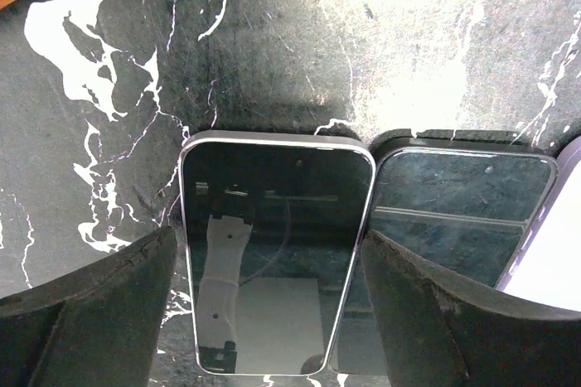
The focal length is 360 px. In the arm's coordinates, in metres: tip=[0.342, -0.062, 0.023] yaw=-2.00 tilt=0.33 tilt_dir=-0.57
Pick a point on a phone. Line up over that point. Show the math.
Phone: at (276, 188)
Where the gripper would land: (267, 234)
Offset right in the image ≈ 0.003 m
Offset up in the image ≈ 0.025 m
Image right, in the arm's axes = (cos(yaw), sin(yaw)) = (cos(-2.00), sin(-2.00)) = (-0.416, -0.909)
Image up, in the arm's axes = (-sin(yaw), cos(yaw)) = (0.909, -0.416)
Move = offset right × image right + offset up × image up = 0.003 × (-0.416, -0.909) + 0.025 × (0.909, -0.416) = (0.021, -0.013) m
Target = tip + move = (0.342, -0.062) + (0.021, -0.013) = (0.363, -0.075) m
Length of the move = √(0.021² + (-0.013)²) = 0.025 m
Already lined up (within 0.02 m)? 0.025 ≥ 0.02, so no
